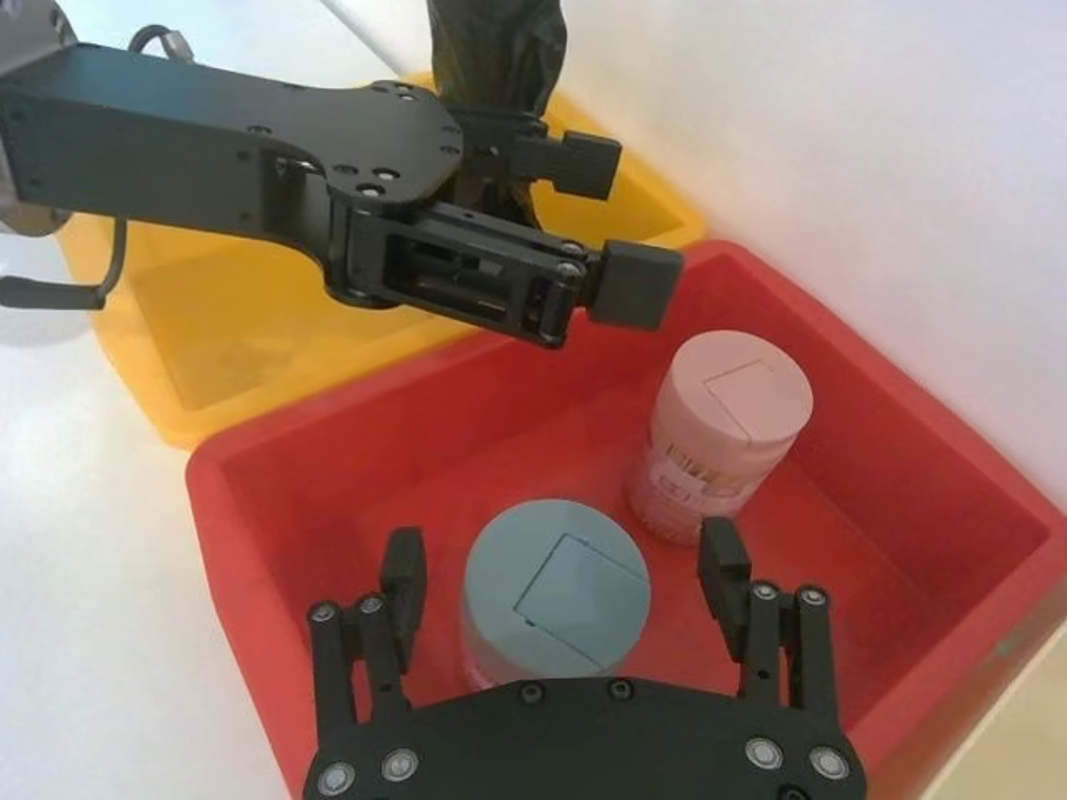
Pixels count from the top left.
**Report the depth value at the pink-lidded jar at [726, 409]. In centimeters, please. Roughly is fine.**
22 cm

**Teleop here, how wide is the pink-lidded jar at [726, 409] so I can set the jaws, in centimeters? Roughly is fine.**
5 cm

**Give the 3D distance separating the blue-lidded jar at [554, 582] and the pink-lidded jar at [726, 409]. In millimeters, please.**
87 mm

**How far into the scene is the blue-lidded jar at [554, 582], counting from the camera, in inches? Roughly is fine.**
7 in

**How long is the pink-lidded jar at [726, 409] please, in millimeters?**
86 mm

